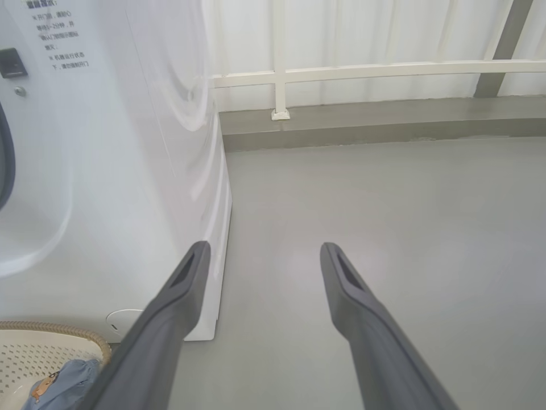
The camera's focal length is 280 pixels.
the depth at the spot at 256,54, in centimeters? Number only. 106.6
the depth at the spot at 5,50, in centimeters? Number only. 21.2
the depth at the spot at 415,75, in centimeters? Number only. 109.6
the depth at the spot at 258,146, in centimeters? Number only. 109.8
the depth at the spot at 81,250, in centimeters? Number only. 31.6
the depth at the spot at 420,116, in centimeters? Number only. 110.1
